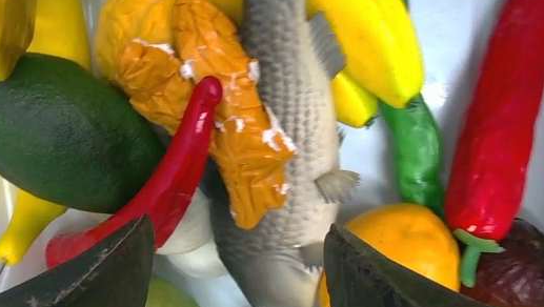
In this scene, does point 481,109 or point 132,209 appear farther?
point 481,109

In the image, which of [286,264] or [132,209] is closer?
[132,209]

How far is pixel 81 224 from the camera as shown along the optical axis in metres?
0.229

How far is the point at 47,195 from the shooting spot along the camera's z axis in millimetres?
176

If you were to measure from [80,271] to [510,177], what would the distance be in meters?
0.177

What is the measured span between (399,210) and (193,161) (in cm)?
9.5

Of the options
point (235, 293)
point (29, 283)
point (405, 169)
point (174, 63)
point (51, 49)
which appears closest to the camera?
point (29, 283)

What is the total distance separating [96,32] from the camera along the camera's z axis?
0.199 meters

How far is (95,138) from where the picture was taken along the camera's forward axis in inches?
6.70

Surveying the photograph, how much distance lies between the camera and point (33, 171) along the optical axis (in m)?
0.167

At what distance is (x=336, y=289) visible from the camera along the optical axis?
0.420ft

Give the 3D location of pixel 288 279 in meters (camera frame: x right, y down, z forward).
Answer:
(0.008, 0.058, 0.207)

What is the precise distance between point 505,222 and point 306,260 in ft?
0.280

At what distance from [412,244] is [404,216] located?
0.013 meters

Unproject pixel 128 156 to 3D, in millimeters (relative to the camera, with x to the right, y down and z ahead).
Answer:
(-58, 1, 180)

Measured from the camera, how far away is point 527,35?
21.1 cm

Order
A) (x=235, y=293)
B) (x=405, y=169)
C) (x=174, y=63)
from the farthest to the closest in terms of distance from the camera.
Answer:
(x=235, y=293)
(x=405, y=169)
(x=174, y=63)

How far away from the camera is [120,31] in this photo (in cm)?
18.6

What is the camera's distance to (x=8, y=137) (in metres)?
0.160

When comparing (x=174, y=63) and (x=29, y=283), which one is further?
(x=174, y=63)

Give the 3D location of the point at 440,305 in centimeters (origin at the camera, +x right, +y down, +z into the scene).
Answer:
(3.0, 2.7, 8.2)

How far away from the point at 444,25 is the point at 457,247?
0.348 feet
